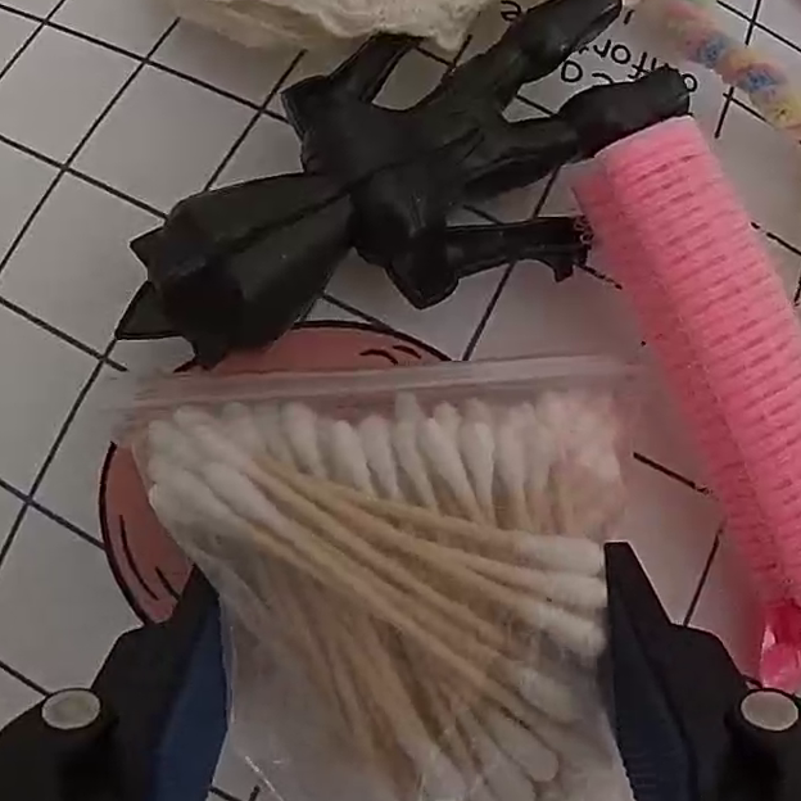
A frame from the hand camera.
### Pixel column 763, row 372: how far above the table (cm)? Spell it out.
three centimetres

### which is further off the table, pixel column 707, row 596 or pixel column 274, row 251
pixel column 274, row 251

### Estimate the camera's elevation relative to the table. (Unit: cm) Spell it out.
fourteen centimetres

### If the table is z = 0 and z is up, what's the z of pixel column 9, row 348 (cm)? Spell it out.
zero centimetres

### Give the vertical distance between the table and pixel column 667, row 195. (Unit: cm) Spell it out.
four centimetres

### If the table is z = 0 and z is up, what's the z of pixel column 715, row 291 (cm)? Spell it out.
three centimetres

